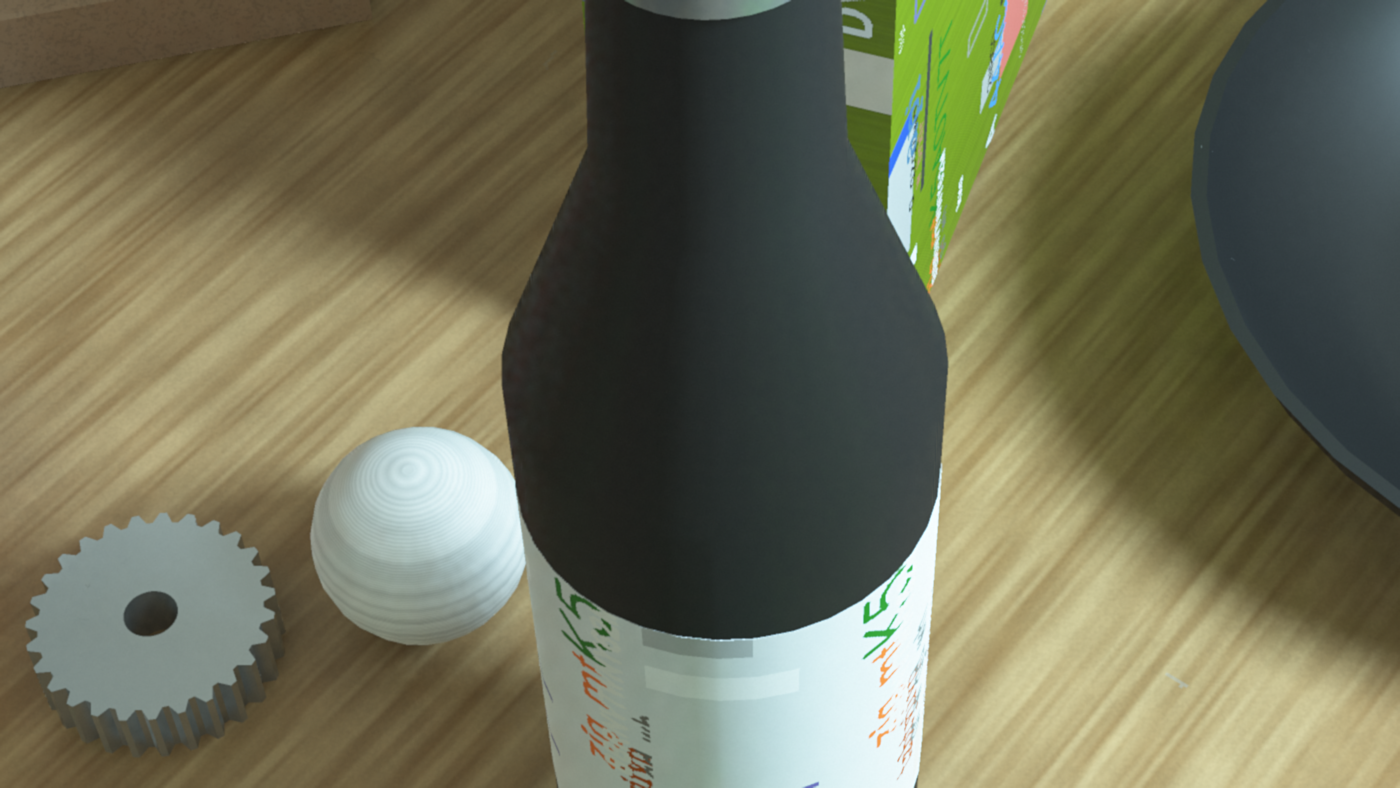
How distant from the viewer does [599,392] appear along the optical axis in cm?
32.8

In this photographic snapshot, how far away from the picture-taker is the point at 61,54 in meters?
0.58

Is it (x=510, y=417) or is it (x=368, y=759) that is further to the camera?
(x=368, y=759)

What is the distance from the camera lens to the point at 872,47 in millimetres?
441

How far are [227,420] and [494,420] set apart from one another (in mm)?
53

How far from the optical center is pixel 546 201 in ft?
1.83

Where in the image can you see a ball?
(418, 535)

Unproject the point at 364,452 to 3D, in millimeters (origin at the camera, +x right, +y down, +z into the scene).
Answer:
(-60, 11, 472)

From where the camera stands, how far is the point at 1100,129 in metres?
0.57

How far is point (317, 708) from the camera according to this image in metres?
0.48

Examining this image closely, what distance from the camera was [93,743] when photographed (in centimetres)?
47.8

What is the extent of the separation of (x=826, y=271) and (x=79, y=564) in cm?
21.8

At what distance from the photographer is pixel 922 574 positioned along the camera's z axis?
1.213 feet

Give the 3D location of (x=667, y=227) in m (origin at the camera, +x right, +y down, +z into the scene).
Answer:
(-0.004, -0.020, 0.310)

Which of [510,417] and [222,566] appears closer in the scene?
[510,417]

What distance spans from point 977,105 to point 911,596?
0.19 m

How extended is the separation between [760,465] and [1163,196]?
249 millimetres

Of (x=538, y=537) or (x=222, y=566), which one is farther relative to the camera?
(x=222, y=566)
